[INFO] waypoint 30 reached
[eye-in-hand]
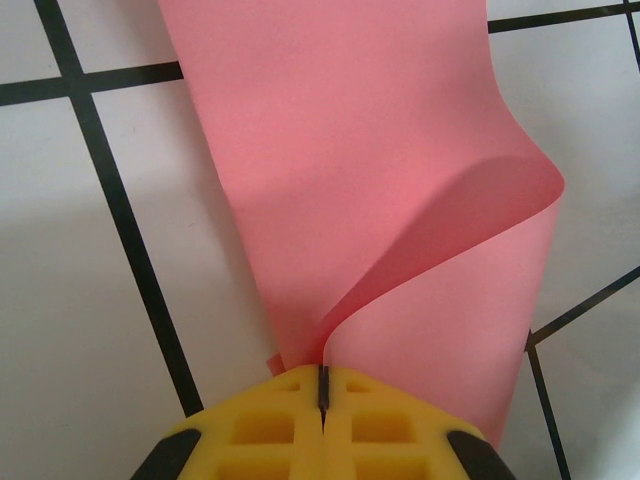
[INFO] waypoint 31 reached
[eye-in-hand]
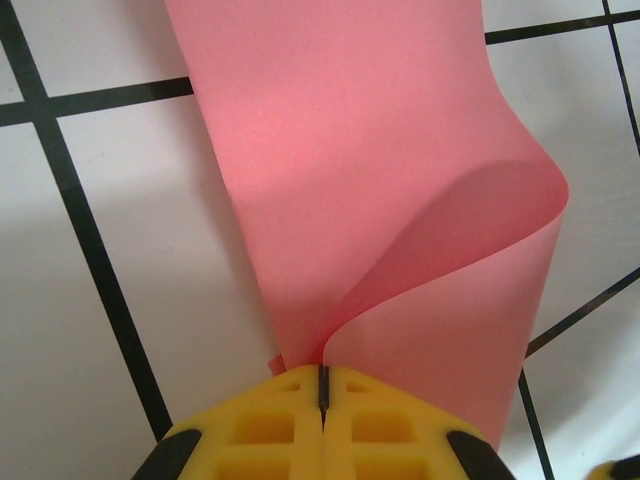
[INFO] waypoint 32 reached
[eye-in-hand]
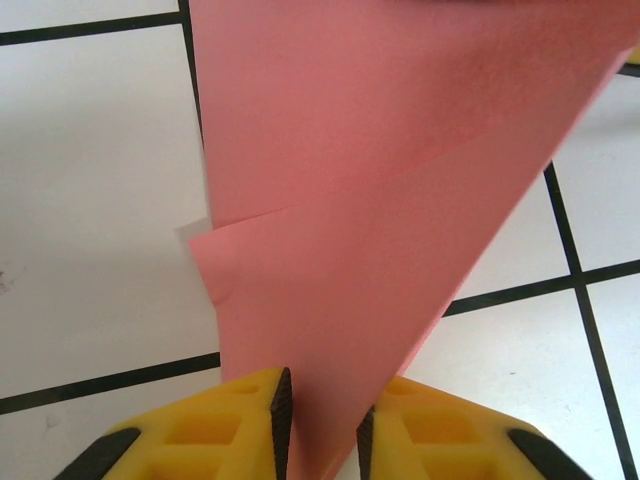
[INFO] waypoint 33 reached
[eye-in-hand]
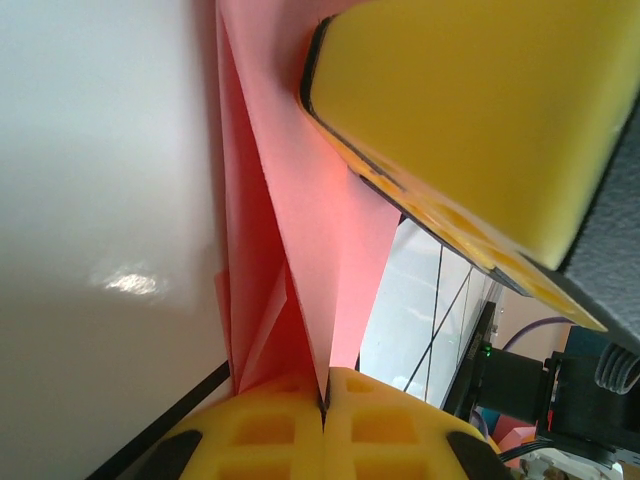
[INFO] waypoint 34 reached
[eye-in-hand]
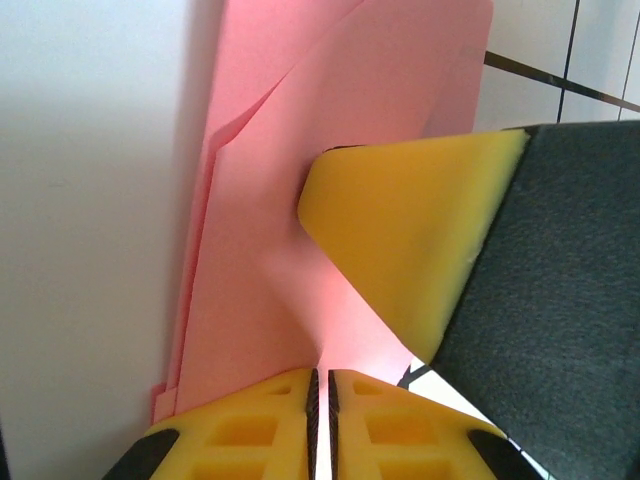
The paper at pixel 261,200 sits 75 millimetres from the camera.
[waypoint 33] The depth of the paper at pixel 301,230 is 75 millimetres.
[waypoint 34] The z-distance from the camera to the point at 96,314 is 60 millimetres.
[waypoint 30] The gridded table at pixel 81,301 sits 77 millimetres from the camera.
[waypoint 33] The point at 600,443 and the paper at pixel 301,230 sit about 372 millimetres from each other.
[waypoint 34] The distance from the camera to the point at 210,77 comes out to 65 millimetres.
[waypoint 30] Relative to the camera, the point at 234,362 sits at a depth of 89 millimetres.
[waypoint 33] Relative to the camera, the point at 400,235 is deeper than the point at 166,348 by 86 millimetres.
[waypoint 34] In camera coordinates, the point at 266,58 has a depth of 70 millimetres.
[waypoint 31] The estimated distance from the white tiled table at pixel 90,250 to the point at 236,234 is 29 millimetres.
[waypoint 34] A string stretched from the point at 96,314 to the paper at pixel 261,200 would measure 34 millimetres.
